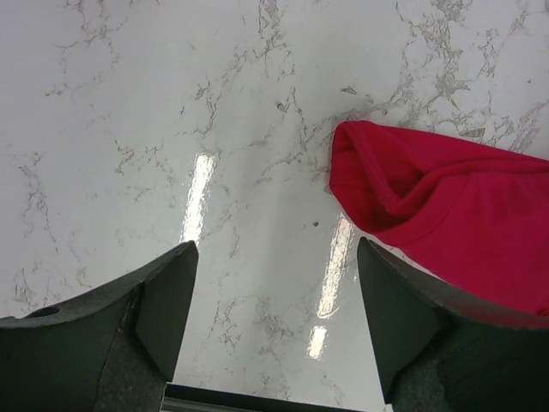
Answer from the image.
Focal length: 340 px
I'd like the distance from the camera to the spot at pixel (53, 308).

7.8 cm.

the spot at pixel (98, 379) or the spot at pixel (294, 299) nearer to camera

The spot at pixel (98, 379).

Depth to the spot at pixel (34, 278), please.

30.2 cm.

